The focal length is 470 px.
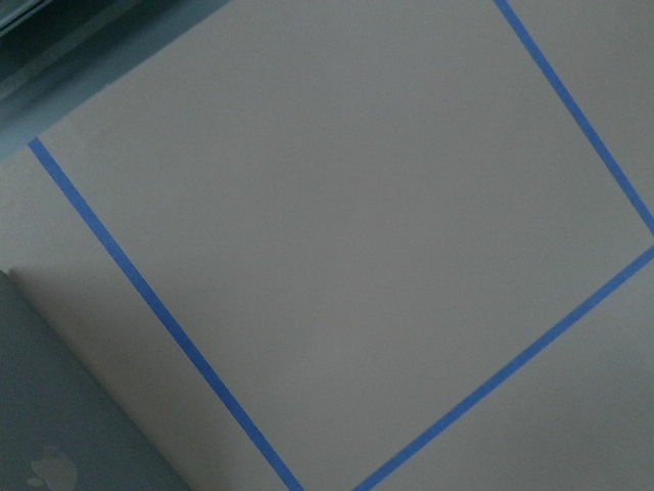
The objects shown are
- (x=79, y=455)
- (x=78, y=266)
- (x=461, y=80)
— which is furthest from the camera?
(x=461, y=80)

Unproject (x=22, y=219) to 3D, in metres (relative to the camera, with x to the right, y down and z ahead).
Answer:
(-0.247, -0.023, 0.385)

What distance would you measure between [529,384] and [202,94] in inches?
15.02

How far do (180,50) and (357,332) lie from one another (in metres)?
0.281

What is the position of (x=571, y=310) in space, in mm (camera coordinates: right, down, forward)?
(221, 57, 429)

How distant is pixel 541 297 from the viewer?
0.426 metres

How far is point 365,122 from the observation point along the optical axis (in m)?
0.411

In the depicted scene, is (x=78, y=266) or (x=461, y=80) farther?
(x=461, y=80)

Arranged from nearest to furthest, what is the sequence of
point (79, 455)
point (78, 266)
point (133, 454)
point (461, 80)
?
point (79, 455)
point (133, 454)
point (78, 266)
point (461, 80)

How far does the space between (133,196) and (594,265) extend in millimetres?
409

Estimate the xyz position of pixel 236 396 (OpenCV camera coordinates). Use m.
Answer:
(-0.077, 0.126, 0.402)

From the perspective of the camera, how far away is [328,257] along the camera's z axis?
1.341 ft

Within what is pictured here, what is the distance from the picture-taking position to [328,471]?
40.9cm

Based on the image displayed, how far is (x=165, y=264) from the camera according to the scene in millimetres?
396

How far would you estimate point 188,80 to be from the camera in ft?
1.301

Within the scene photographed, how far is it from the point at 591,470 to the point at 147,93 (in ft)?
1.681

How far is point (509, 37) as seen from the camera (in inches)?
16.65

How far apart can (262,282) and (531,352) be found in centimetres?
24.8

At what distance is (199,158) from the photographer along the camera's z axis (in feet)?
1.306

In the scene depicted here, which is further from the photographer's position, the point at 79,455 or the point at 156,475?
the point at 156,475

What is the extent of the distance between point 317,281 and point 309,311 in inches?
1.04

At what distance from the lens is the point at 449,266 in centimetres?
41.8
